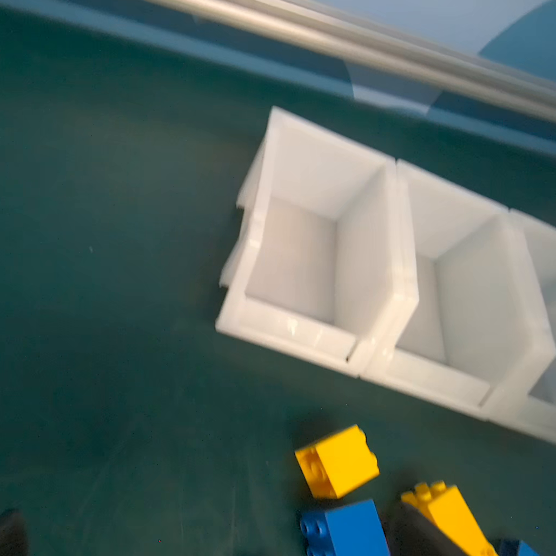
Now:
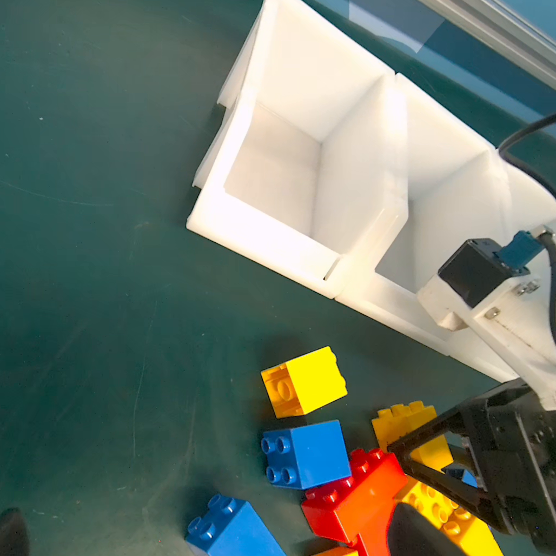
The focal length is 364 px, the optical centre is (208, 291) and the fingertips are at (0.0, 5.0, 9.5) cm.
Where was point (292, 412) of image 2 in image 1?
[326, 494]
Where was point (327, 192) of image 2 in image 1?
[344, 275]
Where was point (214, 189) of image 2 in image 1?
[238, 294]
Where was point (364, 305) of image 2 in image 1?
[388, 380]
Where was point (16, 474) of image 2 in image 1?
out of view
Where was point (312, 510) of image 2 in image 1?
out of view
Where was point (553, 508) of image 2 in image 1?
out of view
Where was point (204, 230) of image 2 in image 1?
[231, 329]
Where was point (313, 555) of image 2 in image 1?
out of view
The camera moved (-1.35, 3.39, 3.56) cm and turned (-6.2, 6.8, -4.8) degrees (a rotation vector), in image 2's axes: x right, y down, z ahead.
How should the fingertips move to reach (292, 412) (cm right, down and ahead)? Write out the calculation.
In image 1: (326, 494)
Lens distortion: small, but non-square pixels can throw off triangulation
Depth ≈ 23.4 cm
Right of the camera ≈ 5.4 cm
Down from the camera ≈ 7.3 cm
From the fingertips = (right, down, depth) − fingertips = (5.4, 7.3, 23.4) − (0.0, 5.0, 9.5) = (5.4, 2.3, 13.9) cm
Between the fingers? no
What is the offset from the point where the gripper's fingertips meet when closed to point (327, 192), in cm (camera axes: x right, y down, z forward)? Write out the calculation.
In image 1: (344, 275)
Lens distortion: small, but non-square pixels can throw off triangulation
Depth ≈ 30.6 cm
Right of the camera ≈ 10.0 cm
Down from the camera ≈ -7.8 cm
From the fingertips = (right, down, depth) − fingertips = (10.0, -7.8, 30.6) − (0.0, 5.0, 9.5) = (10.0, -12.8, 21.1) cm
Between the fingers? no
